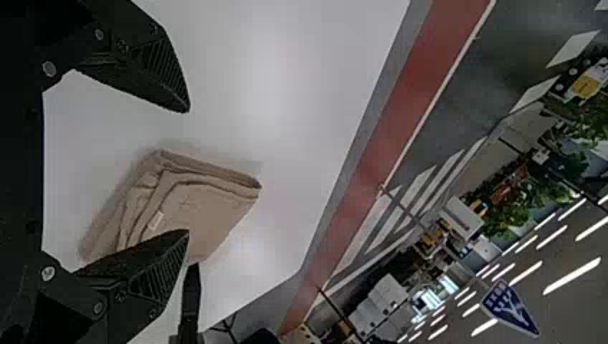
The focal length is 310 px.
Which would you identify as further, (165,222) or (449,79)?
(449,79)

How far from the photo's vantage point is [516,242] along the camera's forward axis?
859.9cm

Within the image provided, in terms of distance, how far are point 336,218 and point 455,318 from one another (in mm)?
4962

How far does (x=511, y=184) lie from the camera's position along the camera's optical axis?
29.423 ft

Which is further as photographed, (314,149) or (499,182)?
(499,182)

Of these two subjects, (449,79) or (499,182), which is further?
(499,182)

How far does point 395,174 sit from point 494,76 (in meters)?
1.665

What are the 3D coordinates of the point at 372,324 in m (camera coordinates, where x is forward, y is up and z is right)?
(7.142, -3.561, 1.570)

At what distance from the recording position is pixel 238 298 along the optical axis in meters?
0.879

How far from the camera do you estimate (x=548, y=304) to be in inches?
196.81

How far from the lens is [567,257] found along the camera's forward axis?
585.3 centimetres

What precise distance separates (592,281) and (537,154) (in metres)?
4.196

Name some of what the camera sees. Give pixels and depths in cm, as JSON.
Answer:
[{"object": "towel", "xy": [215, 208], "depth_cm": 47.9}]

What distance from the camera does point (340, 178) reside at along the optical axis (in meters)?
2.889

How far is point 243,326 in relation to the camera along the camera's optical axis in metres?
4.101

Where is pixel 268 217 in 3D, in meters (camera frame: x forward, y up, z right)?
(0.658, -0.098, -0.075)

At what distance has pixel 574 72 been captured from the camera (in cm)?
657.8

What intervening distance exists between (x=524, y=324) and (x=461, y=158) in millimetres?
3303
